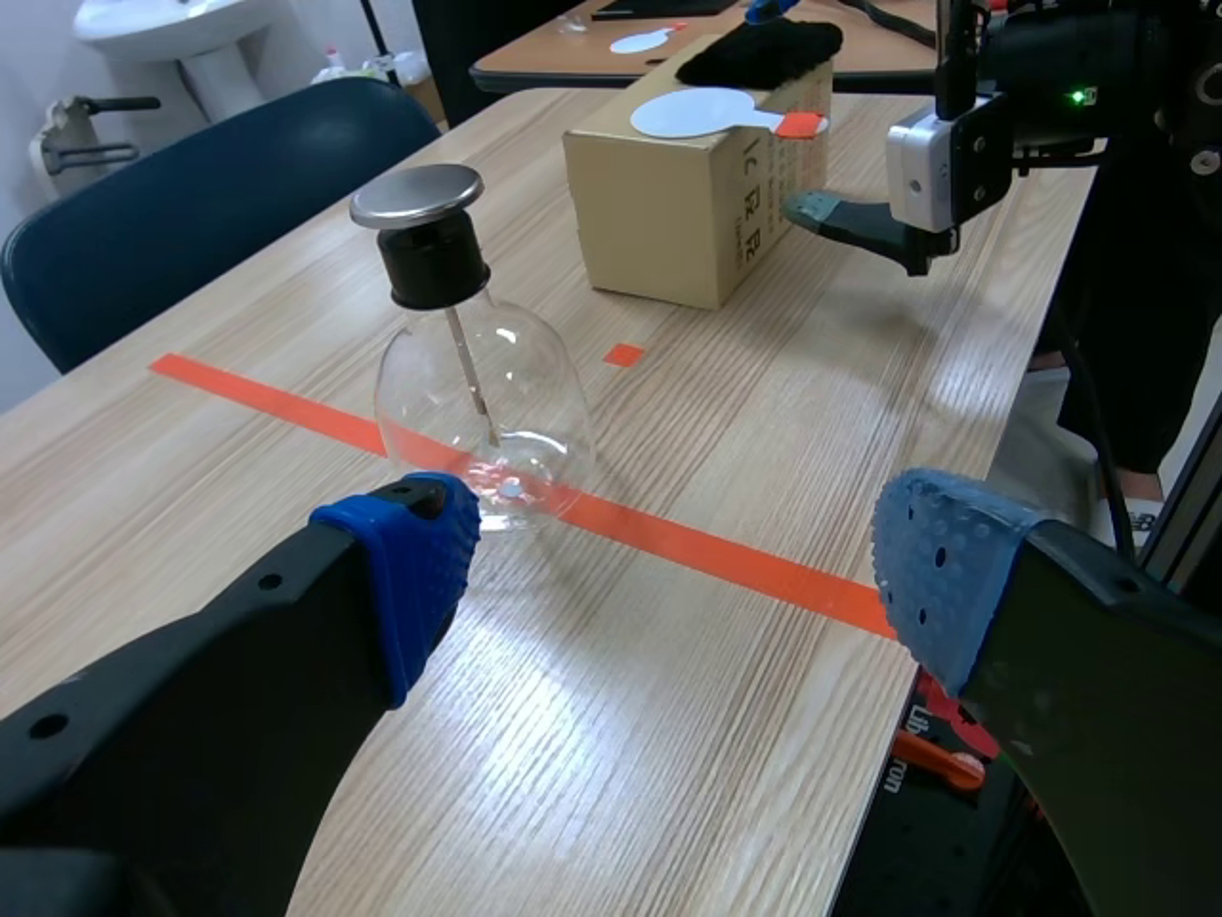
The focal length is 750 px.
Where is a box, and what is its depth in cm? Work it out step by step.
Location: (680, 218)
Opposite edges: (602, 107), (765, 251)
Apparent span = √((765 − 602)² + (251 − 107)²) = 217 px
Real span ≈ 13.3 cm
Distance from the camera = focal length × real span / apparent span = 750 × 13.3 / 217 = 46.0 cm
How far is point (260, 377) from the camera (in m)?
0.487
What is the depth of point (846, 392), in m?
0.385
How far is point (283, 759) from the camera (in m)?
0.087
